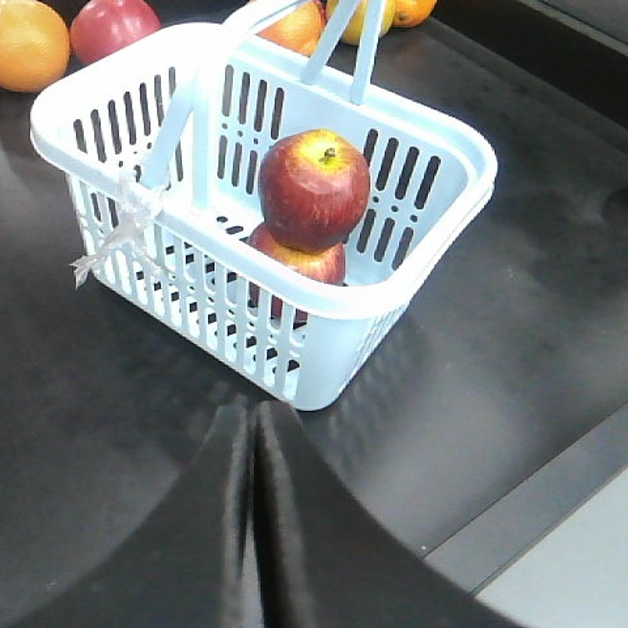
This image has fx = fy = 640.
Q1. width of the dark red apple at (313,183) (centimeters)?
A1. 7.0 cm.

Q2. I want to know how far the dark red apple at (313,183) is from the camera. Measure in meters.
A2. 0.394 m.

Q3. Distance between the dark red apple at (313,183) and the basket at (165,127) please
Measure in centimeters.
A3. 10.8 cm.

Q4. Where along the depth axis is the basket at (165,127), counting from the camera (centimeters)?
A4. 32.6 cm.

